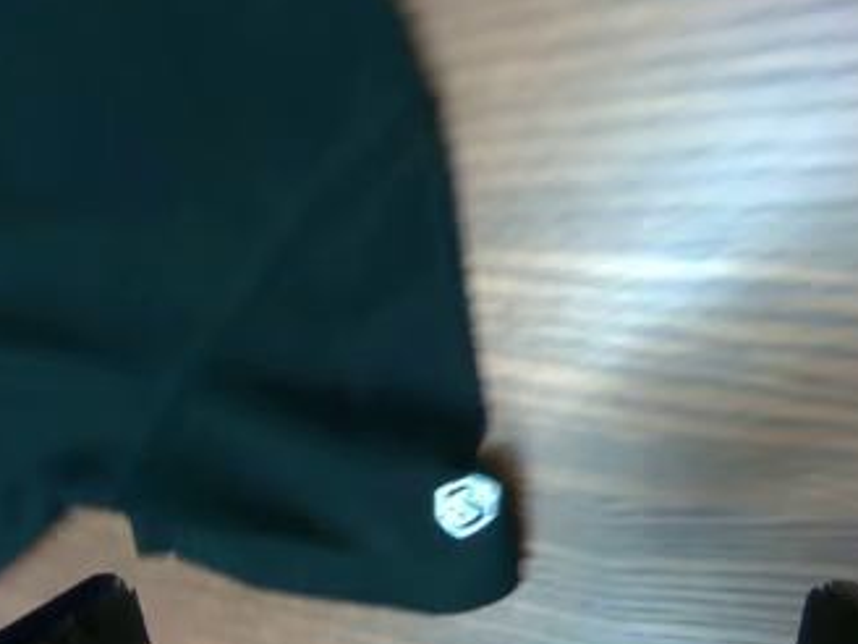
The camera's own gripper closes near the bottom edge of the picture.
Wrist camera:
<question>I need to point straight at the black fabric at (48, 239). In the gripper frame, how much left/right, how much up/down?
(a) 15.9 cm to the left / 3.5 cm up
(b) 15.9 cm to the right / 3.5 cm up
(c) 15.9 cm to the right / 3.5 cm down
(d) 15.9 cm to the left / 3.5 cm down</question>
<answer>d</answer>
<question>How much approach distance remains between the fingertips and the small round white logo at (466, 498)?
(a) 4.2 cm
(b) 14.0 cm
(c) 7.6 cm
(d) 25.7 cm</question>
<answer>b</answer>
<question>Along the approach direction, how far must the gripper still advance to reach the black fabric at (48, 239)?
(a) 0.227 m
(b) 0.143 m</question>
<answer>a</answer>
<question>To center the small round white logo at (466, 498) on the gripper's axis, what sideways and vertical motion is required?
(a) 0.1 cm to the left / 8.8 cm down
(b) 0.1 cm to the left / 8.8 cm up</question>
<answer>a</answer>
